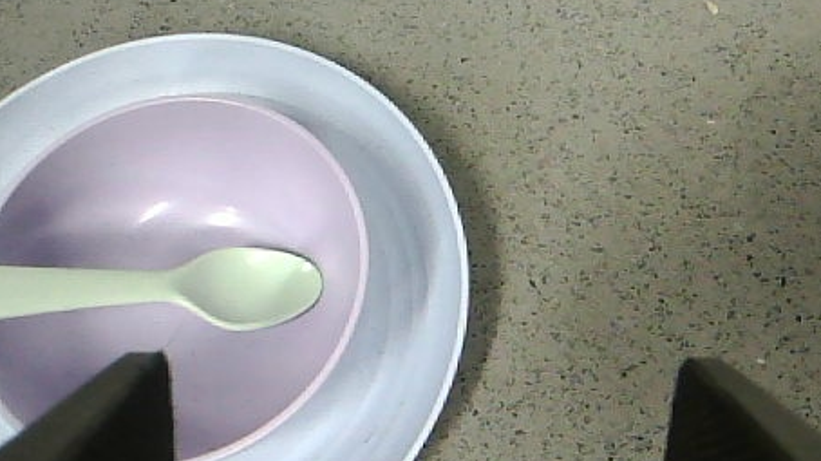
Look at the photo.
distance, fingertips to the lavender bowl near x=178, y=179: 26 cm
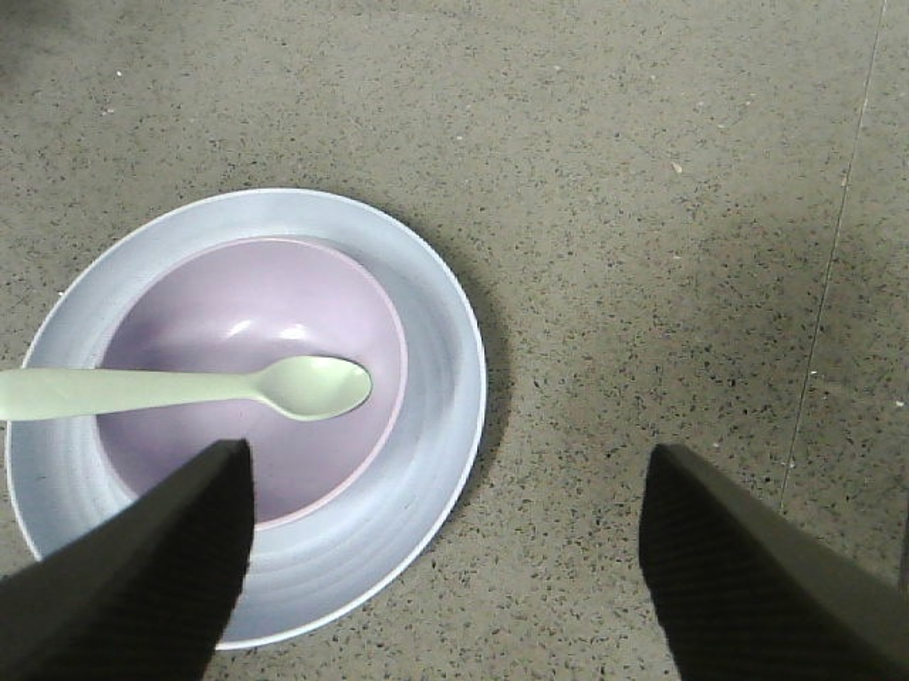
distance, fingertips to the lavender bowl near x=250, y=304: 26 cm
